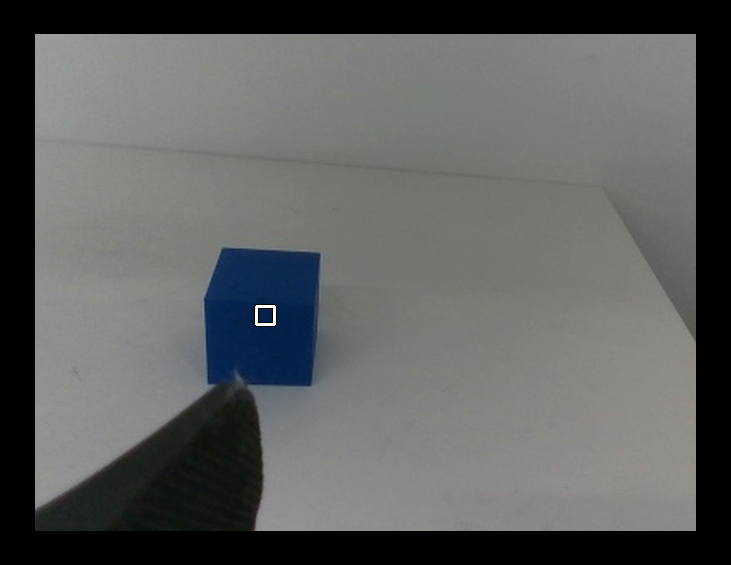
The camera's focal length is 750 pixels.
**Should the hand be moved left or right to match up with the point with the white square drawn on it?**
left

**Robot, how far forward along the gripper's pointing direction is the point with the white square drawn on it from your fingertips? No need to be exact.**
23 cm

